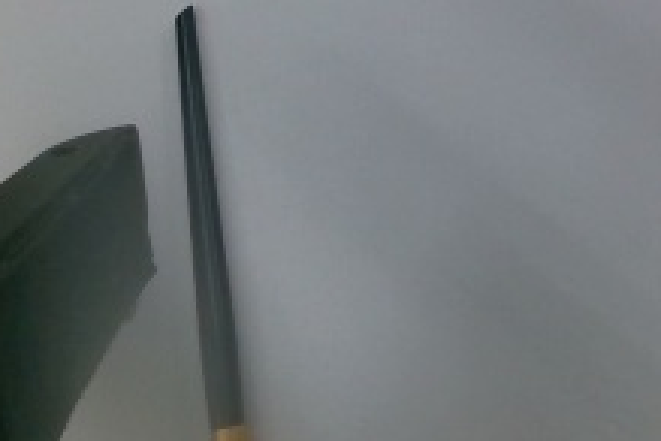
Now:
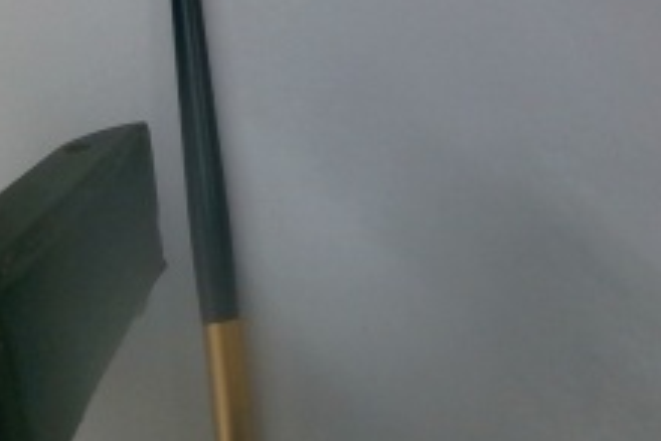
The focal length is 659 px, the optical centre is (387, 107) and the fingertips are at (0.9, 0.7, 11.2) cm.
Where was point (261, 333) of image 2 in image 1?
[266, 438]
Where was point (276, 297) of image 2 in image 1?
[280, 401]
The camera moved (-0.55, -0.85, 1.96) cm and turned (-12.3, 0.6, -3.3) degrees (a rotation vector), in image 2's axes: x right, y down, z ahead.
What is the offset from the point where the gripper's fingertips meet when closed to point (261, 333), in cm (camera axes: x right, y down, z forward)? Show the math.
Match in image 1: (266, 438)
Lens distortion: small
Corrected for the turn = (266, 438) rotated by (12.3, -0.6, 3.3) degrees = (255, 269)
Disparity in y = 269 - 333 = -64 px
Pixels from centre = 269 - 107 = 162 px
Depth = (focal length * move down - pixels from centre * move ahead) / disparity = (659 * (-0.85) - 162 * 1.96) / (-64) = (-560.15 - 317.52) / (-64) = -877.67 / (-64) = 13.7 cm
Right of the camera = (x - centre x) * depth / focal length = (261 - 387) * 13.7 / 659 = -2.6 cm
Down from the camera = (y - centre y) * depth / focal length = (333 - 107) * 13.7 / 659 = 4.7 cm
From the fingertips = (right, down, depth) - fingertips = (-2.6, 4.7, 13.7) - (0.9, 0.7, 11.2) = (-3.5, 4.0, 2.5) cm
Between the fingers? no
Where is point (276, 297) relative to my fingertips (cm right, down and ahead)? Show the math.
Match in image 1: (280, 401)
Lens distortion: small
Corrected for the turn = (280, 401) rotated by (12.3, -0.6, 3.3) degrees = (268, 238)
Disparity in y = 238 - 297 = -59 px
Pixels from centre = 238 - 107 = 131 px
Depth = (focal length * move down - pixels from centre * move ahead) / disparity = (659 * (-0.85) - 131 * 1.96) / (-59) = (-560.15 - 256.76) / (-59) = -816.91 / (-59) = 13.8 cm
Right of the camera = (x - centre x) * depth / focal length = (276 - 387) * 13.8 / 659 = -2.3 cm
Down from the camera = (y - centre y) * depth / focal length = (297 - 107) * 13.8 / 659 = 4.0 cm
From the fingertips = (right, down, depth) - fingertips = (-2.3, 4.0, 13.8) - (0.9, 0.7, 11.2) = (-3.2, 3.3, 2.6) cm
Between the fingers? no
